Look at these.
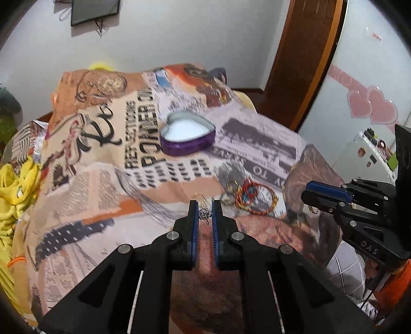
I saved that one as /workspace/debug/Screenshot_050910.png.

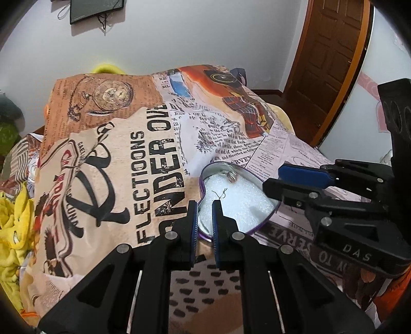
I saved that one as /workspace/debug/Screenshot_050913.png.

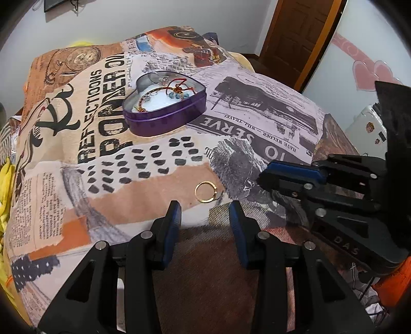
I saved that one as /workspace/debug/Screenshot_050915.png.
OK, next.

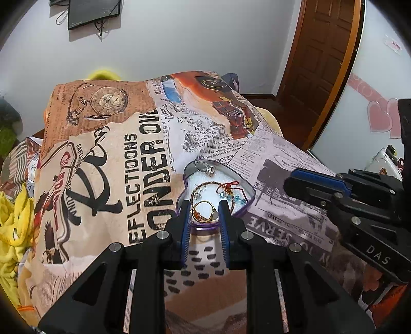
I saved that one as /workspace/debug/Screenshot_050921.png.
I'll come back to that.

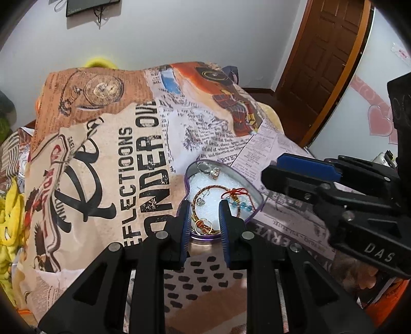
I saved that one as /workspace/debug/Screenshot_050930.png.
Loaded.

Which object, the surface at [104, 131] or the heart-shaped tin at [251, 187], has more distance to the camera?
surface at [104, 131]
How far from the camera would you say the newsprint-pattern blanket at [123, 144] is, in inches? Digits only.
8.6
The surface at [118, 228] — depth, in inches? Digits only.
6.0
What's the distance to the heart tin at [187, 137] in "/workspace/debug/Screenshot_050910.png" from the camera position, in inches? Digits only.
11.0
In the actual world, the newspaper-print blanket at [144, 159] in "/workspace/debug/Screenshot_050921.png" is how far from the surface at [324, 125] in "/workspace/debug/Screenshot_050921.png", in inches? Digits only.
49.8
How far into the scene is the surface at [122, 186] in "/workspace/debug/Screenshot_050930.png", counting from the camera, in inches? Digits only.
7.4
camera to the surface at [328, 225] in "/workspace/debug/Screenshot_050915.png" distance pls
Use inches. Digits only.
2.7
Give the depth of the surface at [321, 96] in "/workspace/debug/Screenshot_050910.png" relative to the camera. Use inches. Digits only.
34.5
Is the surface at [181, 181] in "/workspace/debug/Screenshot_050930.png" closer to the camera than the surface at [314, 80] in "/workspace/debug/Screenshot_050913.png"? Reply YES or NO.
YES
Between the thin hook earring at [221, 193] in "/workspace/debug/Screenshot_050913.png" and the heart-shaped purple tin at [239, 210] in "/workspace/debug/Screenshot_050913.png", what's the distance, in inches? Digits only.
1.2
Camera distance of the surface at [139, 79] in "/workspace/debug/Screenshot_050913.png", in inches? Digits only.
20.9
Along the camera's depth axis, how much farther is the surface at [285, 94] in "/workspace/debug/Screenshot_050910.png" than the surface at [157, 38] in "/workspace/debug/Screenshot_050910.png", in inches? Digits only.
29.3
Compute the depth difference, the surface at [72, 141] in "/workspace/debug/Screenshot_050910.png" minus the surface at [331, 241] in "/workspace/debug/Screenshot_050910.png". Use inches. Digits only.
2.4
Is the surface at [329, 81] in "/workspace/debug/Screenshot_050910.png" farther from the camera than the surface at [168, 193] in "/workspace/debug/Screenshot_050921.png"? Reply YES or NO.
YES
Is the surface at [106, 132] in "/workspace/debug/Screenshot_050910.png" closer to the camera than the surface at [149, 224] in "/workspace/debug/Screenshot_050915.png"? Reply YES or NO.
NO
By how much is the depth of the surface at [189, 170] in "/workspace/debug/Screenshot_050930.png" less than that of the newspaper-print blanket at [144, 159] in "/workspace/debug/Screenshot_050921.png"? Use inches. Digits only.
1.9
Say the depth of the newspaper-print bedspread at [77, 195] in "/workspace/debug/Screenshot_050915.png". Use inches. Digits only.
4.1
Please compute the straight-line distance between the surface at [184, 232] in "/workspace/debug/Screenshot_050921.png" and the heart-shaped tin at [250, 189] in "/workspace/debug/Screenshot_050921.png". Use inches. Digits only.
5.3
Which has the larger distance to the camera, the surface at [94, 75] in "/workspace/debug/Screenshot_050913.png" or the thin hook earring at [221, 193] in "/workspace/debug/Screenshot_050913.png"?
surface at [94, 75] in "/workspace/debug/Screenshot_050913.png"
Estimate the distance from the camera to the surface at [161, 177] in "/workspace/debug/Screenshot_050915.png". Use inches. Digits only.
5.6
